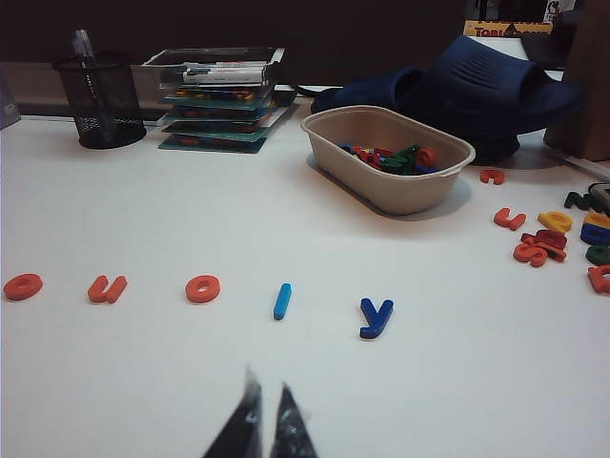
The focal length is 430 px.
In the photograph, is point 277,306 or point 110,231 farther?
point 110,231

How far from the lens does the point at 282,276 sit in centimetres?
33.6

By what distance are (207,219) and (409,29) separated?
1.388 feet

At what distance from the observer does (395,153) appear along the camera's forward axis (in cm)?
49.7

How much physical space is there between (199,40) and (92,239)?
42.0 centimetres

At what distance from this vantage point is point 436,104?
0.475 m

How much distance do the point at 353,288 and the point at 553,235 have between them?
183mm

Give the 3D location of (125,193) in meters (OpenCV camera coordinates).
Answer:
(-0.193, -0.036, 0.454)

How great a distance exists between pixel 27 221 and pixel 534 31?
1.092 m

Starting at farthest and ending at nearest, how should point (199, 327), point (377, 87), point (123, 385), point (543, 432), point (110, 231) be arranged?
point (377, 87), point (110, 231), point (199, 327), point (123, 385), point (543, 432)

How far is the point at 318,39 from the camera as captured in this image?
647 millimetres

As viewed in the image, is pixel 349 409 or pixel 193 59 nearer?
pixel 349 409

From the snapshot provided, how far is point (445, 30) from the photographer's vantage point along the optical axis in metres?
0.616

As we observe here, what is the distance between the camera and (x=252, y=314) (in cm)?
30.3

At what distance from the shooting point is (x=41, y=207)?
432mm

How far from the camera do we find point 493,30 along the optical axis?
1004 mm

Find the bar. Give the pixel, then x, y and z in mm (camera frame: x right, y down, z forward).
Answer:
(283, 301), at (-19, 52, 306)

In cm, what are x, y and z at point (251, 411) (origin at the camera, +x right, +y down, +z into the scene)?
(-1.2, 3.6, 8.6)
